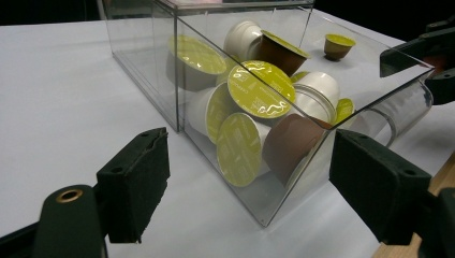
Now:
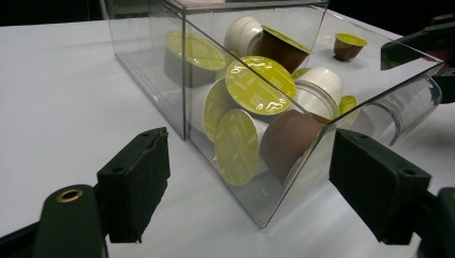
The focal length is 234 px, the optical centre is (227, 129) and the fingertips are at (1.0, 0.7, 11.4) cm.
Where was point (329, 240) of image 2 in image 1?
[328, 237]
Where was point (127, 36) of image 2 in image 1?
[124, 35]
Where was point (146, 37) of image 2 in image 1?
[142, 36]
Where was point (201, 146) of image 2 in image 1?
[201, 147]
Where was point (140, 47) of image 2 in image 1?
[136, 46]
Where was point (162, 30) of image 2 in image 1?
[158, 30]
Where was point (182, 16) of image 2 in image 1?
[174, 15]
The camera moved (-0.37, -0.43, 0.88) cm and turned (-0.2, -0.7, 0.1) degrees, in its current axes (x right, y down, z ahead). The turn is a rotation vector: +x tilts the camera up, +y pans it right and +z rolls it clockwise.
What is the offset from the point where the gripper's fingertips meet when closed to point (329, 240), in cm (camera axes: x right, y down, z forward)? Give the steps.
Match in image 1: (328, 237)
Lens distortion: small
Corrected for the turn = (328, 237) rotated by (0.2, 0.7, -0.1) degrees = (331, 236)
Disparity in y = 236 − 240 = -4 px, too small to triangulate
Depth by eye ≈ 16.1 cm
Right of the camera = (x − centre x) × depth / focal length = (329 − 227) × 16.1 / 234 = 7.0 cm
Down from the camera = (y − centre y) × depth / focal length = (240 − 129) × 16.1 / 234 = 7.6 cm
From the fingertips = (right, down, depth) − fingertips = (7.0, 7.6, 16.1) − (1.0, 0.7, 11.4) = (6.0, 6.9, 4.7) cm
Would closing now pinch that exact spot? no
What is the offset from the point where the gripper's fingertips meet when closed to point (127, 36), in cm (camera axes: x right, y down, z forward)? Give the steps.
Match in image 1: (124, 35)
Lens distortion: small
Corrected for the turn = (124, 35) rotated by (0.2, 0.7, -0.1) degrees = (127, 35)
Disparity in y = 35 − 36 = -1 px, too small to triangulate
Depth by eye ≈ 24.2 cm
Right of the camera ≈ -10.5 cm
Down from the camera ≈ -9.7 cm
From the fingertips = (right, down, depth) − fingertips = (-10.5, -9.7, 24.2) − (1.0, 0.7, 11.4) = (-11.5, -10.4, 12.8) cm
Would closing now pinch that exact spot? no
